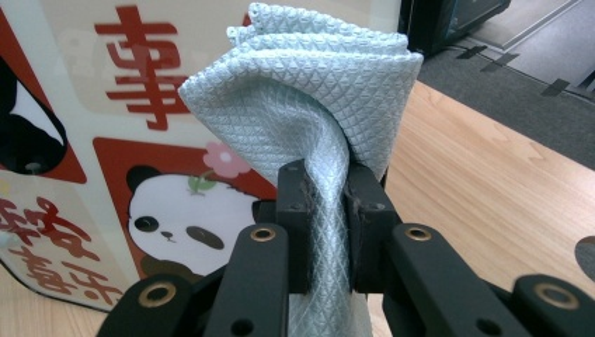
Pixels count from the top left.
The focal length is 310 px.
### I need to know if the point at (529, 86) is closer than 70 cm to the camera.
Nope.

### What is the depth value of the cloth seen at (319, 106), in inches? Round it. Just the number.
3

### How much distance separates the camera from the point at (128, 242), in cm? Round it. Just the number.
19

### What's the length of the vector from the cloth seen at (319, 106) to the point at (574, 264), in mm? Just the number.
280

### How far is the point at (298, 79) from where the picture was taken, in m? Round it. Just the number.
0.08

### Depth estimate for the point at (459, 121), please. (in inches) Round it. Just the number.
14

